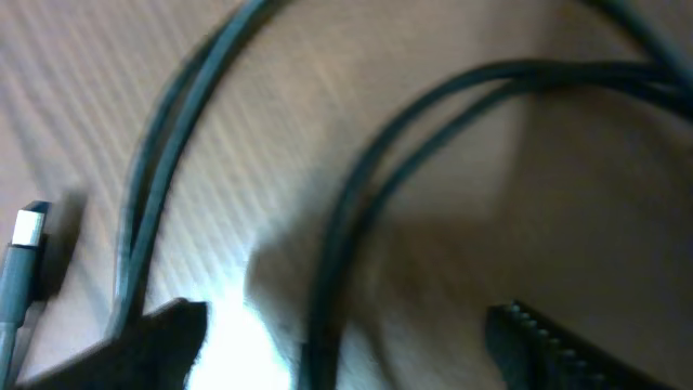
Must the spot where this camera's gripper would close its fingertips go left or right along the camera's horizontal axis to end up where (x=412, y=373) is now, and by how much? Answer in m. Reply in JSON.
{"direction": "right", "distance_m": 0.021}

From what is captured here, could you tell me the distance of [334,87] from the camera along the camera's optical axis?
0.12 meters

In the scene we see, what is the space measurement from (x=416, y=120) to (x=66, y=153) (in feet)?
0.44

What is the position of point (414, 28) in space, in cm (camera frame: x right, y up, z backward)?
(2.2, 5.5, -11.6)

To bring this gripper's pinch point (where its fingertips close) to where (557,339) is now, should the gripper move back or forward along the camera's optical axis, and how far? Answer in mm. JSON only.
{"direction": "back", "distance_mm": 23}

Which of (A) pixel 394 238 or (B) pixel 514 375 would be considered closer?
(B) pixel 514 375

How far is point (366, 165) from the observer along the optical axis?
114 millimetres

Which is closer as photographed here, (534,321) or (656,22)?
(534,321)

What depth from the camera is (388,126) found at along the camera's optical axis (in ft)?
0.37

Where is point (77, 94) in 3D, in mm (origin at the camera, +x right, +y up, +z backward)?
(-107, 40, -137)

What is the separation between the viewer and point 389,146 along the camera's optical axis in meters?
0.11

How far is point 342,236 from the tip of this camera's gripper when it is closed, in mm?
28

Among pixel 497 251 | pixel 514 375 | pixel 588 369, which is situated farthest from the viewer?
pixel 497 251

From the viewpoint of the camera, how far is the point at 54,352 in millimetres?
134

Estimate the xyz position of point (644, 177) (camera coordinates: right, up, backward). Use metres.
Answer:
(0.089, 0.005, -0.104)

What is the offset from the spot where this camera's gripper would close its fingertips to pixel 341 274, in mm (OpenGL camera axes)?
(-1, 8, -19)

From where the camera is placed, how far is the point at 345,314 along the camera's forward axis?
114 millimetres

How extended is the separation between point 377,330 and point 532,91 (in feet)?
0.29

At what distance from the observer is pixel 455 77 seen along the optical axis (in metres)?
0.11

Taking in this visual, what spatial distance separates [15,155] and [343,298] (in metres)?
0.14

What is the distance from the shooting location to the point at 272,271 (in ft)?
0.40

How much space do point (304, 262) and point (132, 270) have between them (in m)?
0.06

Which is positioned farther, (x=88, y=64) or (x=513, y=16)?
(x=88, y=64)

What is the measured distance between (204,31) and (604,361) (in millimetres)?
149

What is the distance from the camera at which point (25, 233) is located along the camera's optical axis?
0.12m

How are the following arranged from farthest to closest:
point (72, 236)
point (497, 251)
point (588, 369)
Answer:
point (72, 236), point (497, 251), point (588, 369)
